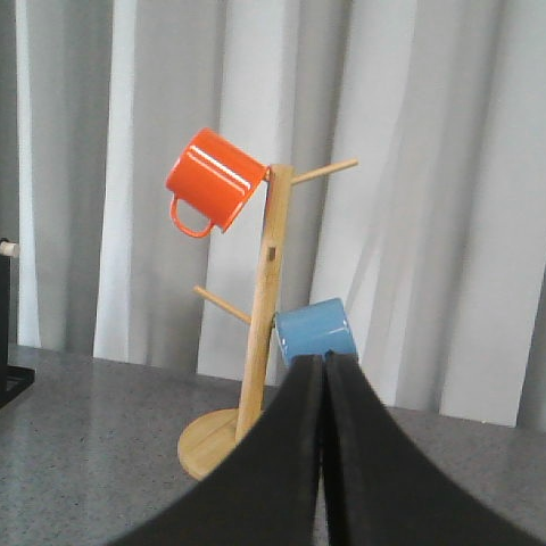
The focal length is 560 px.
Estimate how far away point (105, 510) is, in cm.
47.0
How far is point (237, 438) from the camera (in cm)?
57.1
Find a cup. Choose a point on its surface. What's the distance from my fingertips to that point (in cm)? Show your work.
Where the fingertips would meet: pixel (336, 413), depth: about 11.7 cm
Cup: pixel (215, 176), depth: about 49.3 cm
Ahead = object depth - fingertip depth = 49.3 - 11.7 = 37.6 cm
Right of the fingertips: about -9.6 cm
Down from the fingertips: about -10.5 cm
Total distance = sqrt(ahead^2 + right^2 + down^2) = sqrt(37.6^2 + (-9.6)^2 + (-10.5)^2) = 40.2 cm
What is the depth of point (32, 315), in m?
0.731
